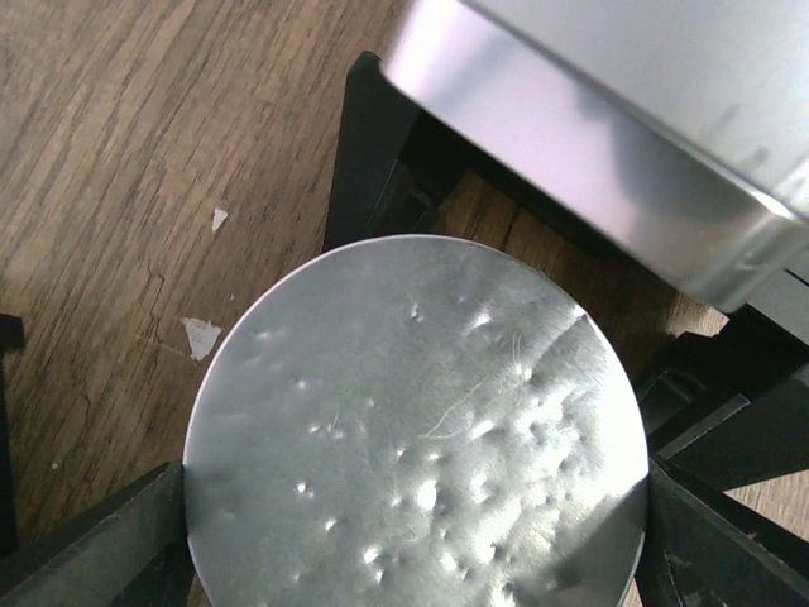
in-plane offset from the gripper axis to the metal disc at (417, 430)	1 millimetre right, then 15 millimetres up.
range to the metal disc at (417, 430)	87 millimetres.
